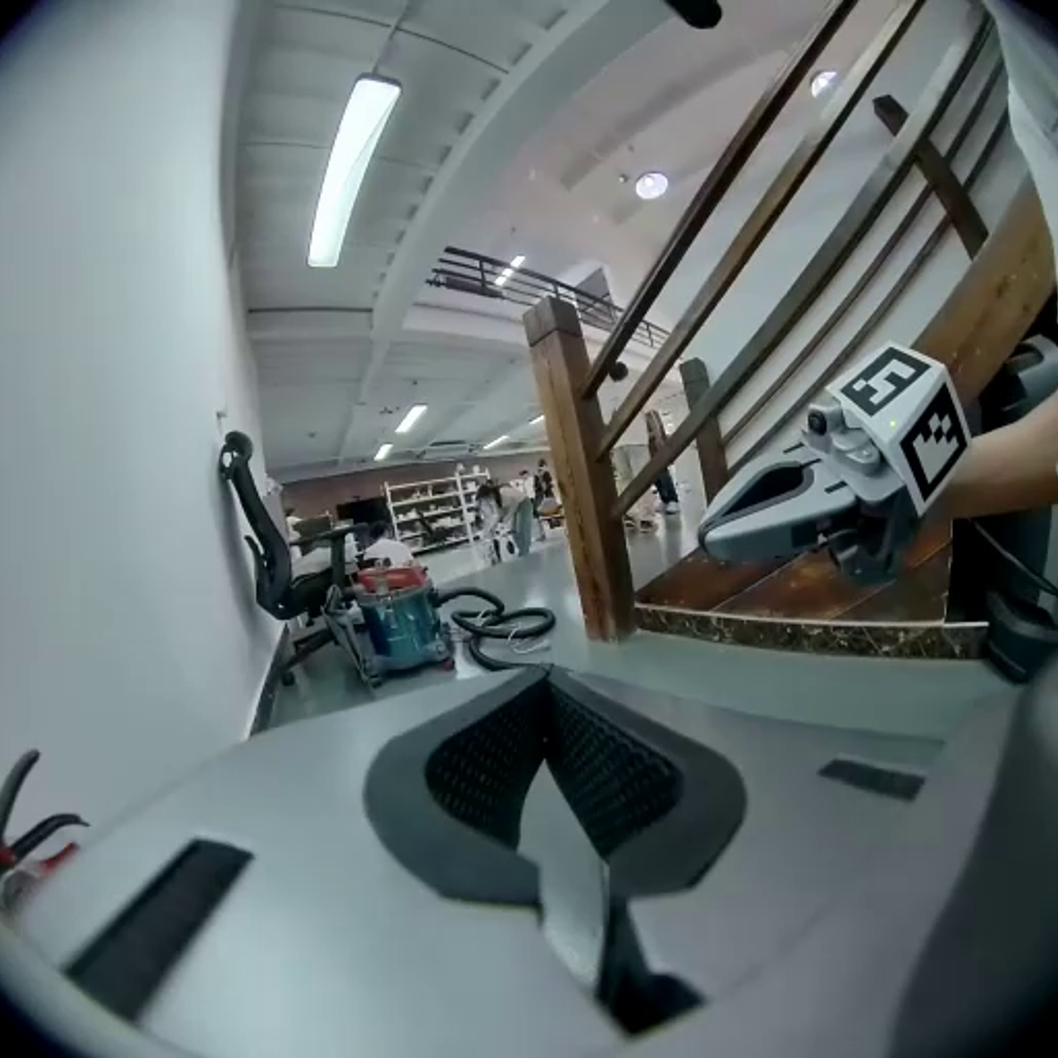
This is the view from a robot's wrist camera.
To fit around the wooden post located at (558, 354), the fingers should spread 20 centimetres.
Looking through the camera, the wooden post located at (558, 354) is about 102 centimetres away.
